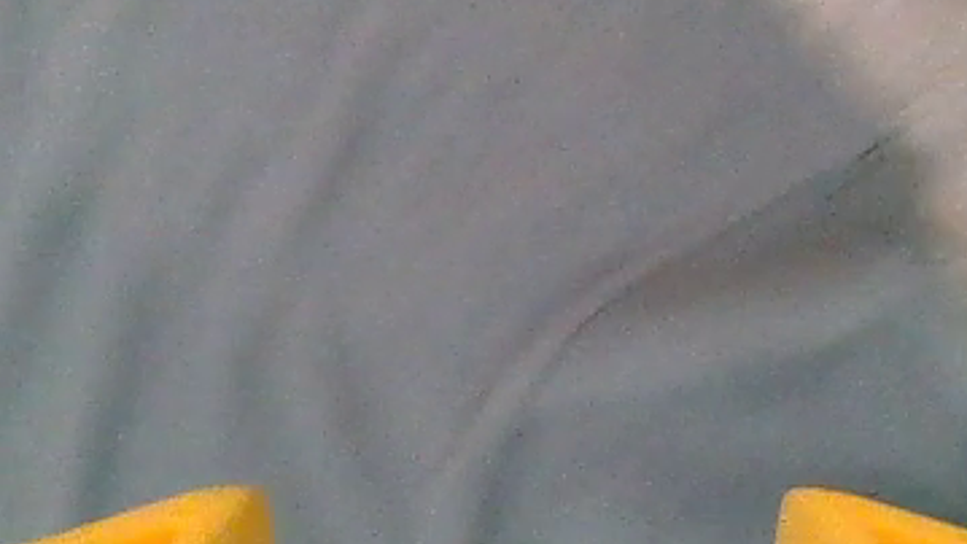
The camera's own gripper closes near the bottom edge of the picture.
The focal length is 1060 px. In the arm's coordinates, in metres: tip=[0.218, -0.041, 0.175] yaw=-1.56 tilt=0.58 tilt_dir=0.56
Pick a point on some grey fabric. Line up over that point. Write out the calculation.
Grey fabric: pixel (192, 82)
Where the gripper would land: (749, 313)
Offset right in the picture ≈ -0.151 m
Offset up in the picture ≈ 0.059 m
Picture right, in the arm's axes = (cos(yaw), sin(yaw)) = (cos(-1.56), sin(-1.56)) = (0.011, -1.000)
Picture up, in the arm's axes = (-sin(yaw), cos(yaw)) = (1.000, 0.011)
Move = offset right × picture right + offset up × picture up = -0.151 × (0.011, -1.000) + 0.059 × (1.000, 0.011) = (0.057, 0.152) m
New position = tip + move = (0.218, -0.041) + (0.057, 0.152) = (0.275, 0.111) m
Distance to move = √(0.057² + 0.152²) = 0.162 m
Lined up before moving (within 0.02 m)? 0.162 ≥ 0.02, so no
